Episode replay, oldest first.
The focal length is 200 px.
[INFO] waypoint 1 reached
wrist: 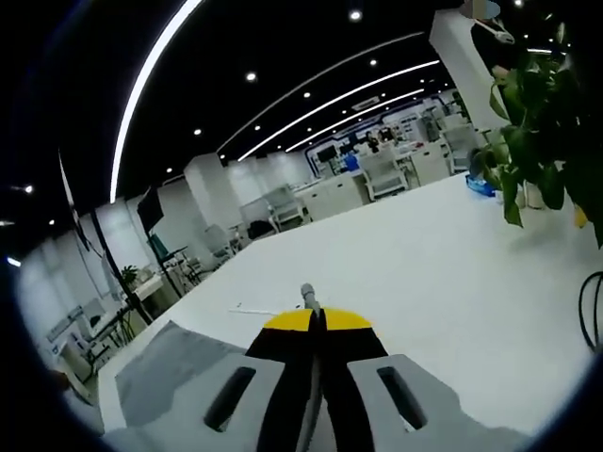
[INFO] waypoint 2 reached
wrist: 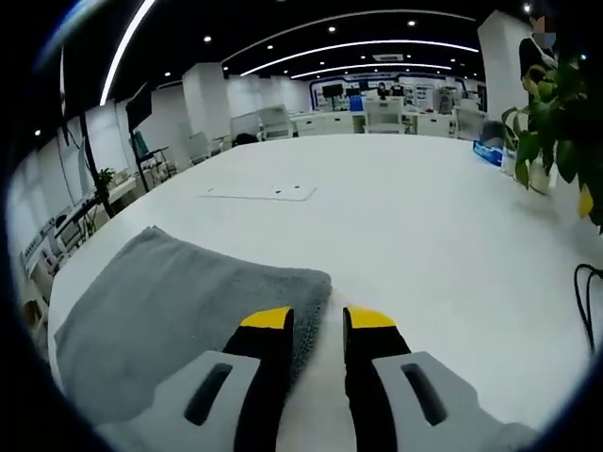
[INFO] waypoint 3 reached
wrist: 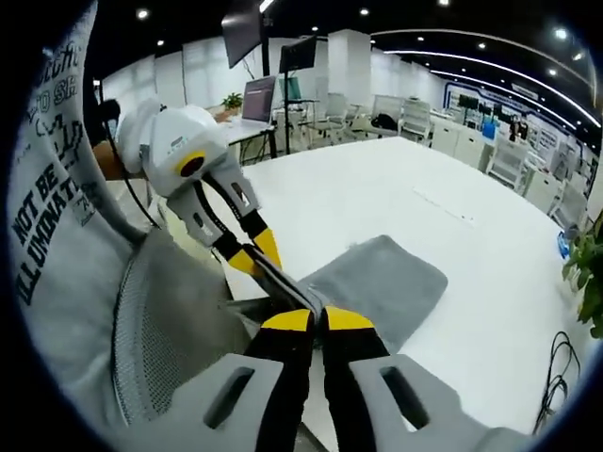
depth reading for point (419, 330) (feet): 0.8
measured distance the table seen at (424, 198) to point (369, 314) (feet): 1.4
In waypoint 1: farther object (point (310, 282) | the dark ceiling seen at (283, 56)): dark ceiling seen at (283, 56)
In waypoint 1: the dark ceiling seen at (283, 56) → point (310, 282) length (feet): 11.1
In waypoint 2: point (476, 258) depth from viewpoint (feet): 0.5
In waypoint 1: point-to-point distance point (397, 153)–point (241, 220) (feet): 11.8
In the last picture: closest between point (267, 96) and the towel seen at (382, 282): towel seen at (382, 282)
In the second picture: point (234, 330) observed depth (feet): 0.4
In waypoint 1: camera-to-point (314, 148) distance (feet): 18.8
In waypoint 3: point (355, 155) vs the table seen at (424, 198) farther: point (355, 155)
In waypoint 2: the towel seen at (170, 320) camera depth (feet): 0.4
